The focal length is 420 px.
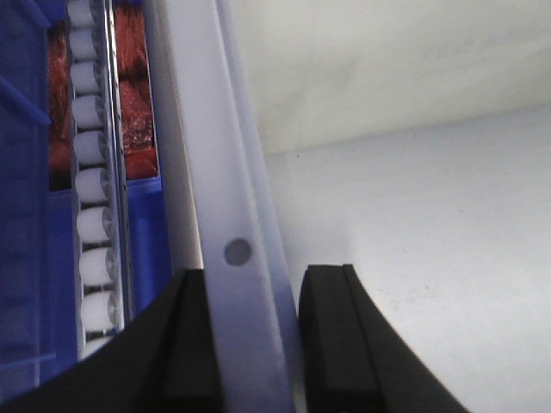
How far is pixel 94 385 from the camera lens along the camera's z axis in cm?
6.8

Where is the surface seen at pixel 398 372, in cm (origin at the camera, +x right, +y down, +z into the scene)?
(2.3, 3.2, 7.4)

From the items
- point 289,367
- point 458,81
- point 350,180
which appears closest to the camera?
point 289,367

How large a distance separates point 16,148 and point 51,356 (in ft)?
0.54

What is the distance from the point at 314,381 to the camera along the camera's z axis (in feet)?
0.26

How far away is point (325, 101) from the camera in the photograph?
276mm

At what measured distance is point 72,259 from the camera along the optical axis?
0.37 m

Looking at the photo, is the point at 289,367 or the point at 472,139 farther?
the point at 472,139

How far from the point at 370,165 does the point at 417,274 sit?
8.9cm

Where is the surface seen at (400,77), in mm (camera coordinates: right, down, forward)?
(83, -66, 263)

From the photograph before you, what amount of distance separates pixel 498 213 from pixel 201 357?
12.37 inches

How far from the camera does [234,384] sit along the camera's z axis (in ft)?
0.27

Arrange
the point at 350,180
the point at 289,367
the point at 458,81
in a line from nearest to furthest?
1. the point at 289,367
2. the point at 458,81
3. the point at 350,180

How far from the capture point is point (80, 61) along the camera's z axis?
1.395ft

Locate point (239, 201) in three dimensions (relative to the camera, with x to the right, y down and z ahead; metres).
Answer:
(-0.005, 0.004, 0.094)

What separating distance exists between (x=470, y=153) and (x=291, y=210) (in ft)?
0.49

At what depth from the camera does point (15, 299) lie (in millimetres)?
304

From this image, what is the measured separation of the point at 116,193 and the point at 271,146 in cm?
15.5

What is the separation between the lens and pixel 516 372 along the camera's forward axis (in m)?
0.29

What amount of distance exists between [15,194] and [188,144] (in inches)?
11.13

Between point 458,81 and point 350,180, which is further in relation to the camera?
point 350,180

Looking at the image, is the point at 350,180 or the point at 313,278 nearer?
the point at 313,278

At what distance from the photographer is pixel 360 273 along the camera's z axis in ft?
1.04
